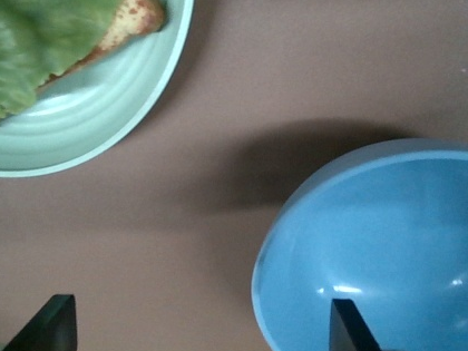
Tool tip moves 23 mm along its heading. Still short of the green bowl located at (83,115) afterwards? Yes
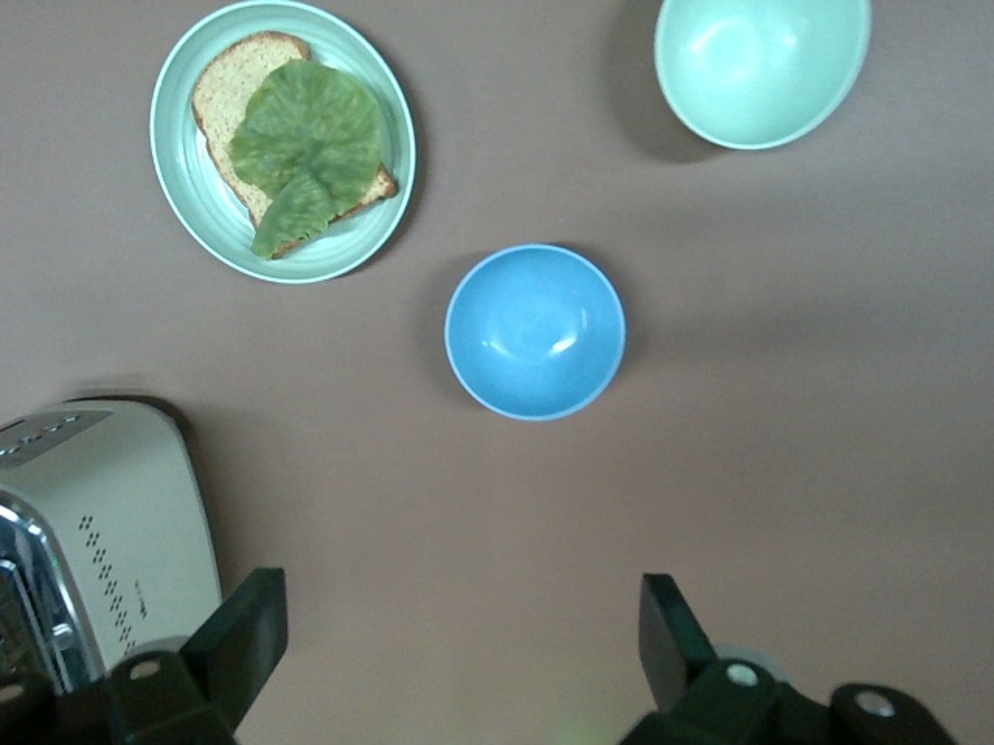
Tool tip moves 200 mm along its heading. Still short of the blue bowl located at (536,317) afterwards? Yes
